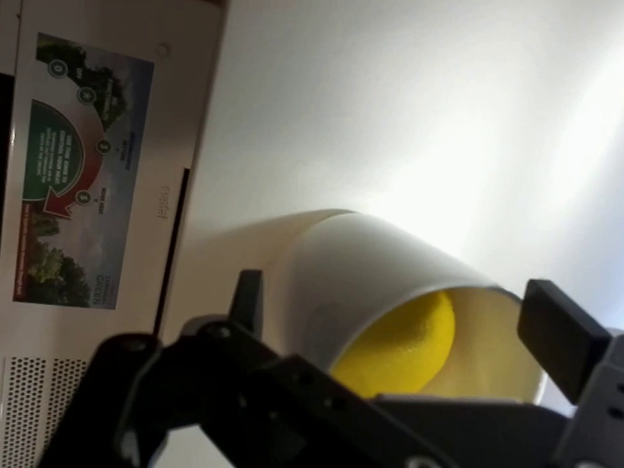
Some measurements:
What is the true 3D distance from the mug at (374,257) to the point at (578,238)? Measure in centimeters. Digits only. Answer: 18.4
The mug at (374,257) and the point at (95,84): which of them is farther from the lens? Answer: point at (95,84)
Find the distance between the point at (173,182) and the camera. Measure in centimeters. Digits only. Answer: 38.3
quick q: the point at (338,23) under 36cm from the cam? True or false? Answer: true
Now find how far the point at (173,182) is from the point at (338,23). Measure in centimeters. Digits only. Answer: 21.7
